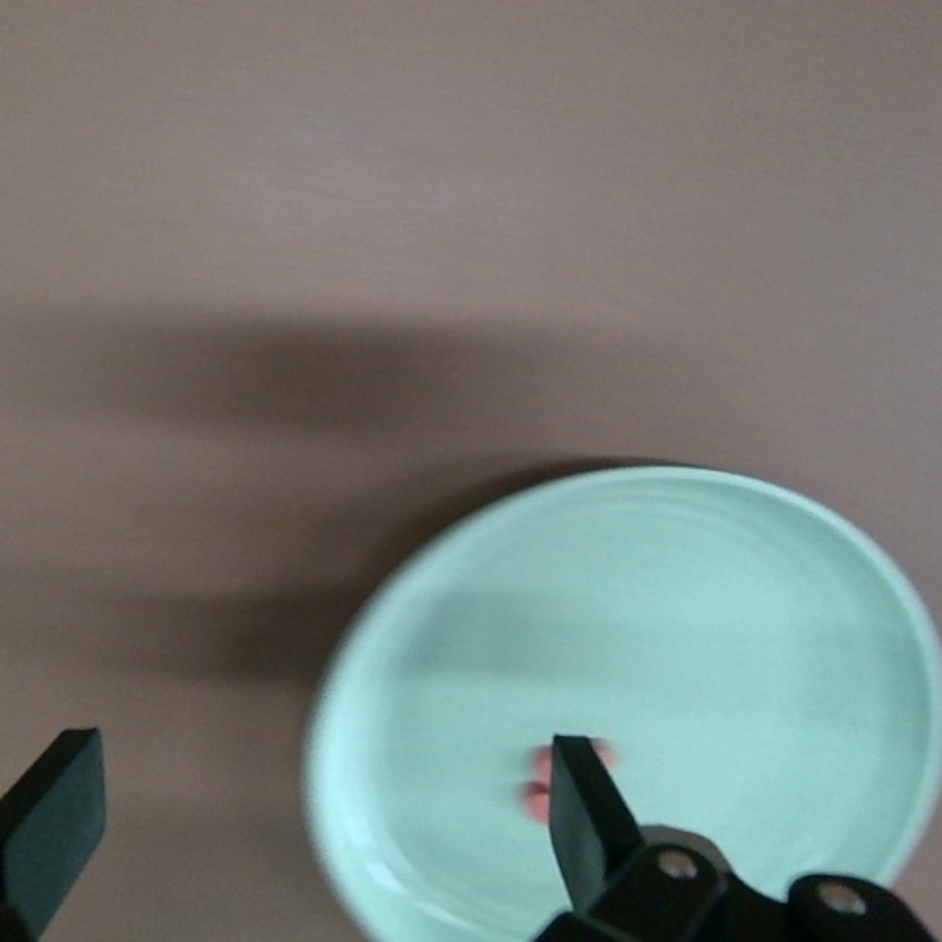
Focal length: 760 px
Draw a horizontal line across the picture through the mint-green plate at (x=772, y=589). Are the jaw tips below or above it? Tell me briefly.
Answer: In the picture, the jaw tips are below the mint-green plate at (x=772, y=589).
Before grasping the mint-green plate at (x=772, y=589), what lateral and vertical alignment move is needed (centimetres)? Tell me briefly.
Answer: I'd say 13 centimeters right and 1 centimeter up.
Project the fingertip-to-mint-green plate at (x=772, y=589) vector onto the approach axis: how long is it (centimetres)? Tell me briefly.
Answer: Still 8 centimeters.
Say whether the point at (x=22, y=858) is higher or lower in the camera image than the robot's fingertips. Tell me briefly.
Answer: The point at (x=22, y=858) is lower in the camera image.
